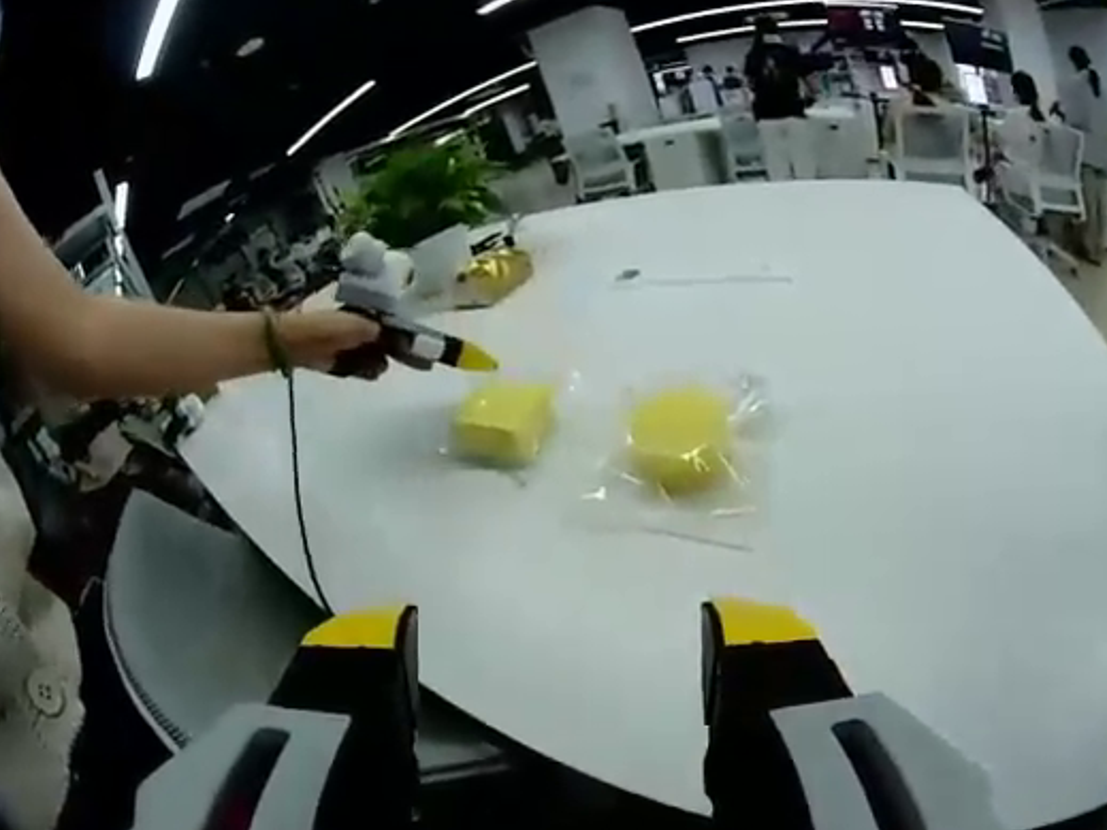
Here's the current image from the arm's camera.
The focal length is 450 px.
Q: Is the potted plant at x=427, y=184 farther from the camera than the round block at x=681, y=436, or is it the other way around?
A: It's the potted plant.
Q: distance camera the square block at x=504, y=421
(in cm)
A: Close to 39.5 centimetres.
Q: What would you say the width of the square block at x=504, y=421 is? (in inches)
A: 3.6 inches or so.
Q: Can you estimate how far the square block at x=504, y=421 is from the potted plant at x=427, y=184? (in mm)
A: About 653 millimetres.
